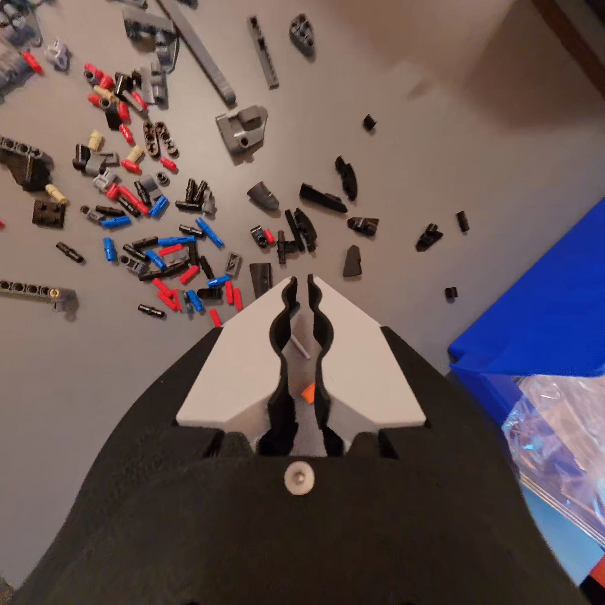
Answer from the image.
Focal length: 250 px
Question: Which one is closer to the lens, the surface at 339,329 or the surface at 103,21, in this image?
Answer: the surface at 339,329

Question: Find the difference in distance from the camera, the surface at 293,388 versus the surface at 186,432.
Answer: 5.0 inches

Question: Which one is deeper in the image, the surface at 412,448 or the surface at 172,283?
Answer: the surface at 172,283

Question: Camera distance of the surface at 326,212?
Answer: 7.6 inches

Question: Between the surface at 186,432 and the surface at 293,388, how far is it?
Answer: 5.2 inches

